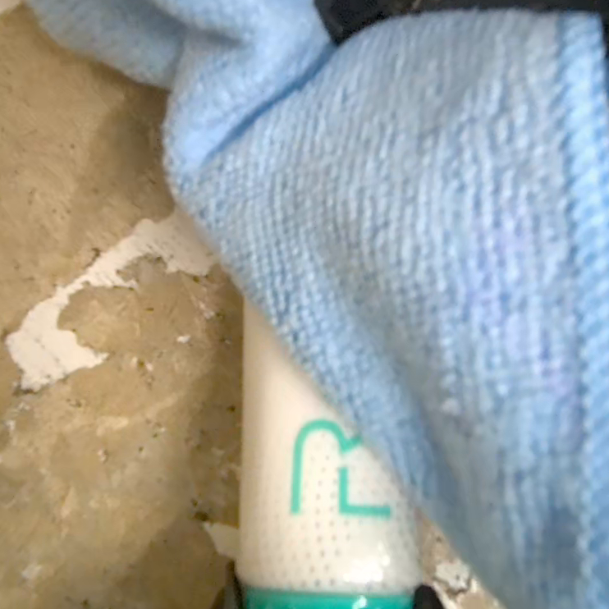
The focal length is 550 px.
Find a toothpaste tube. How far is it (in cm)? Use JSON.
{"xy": [318, 471], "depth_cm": 8.0}
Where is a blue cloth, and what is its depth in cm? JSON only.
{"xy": [571, 293], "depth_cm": 6.2}
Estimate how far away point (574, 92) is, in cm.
6.6
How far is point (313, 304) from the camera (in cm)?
8.2
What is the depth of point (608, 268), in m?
0.061
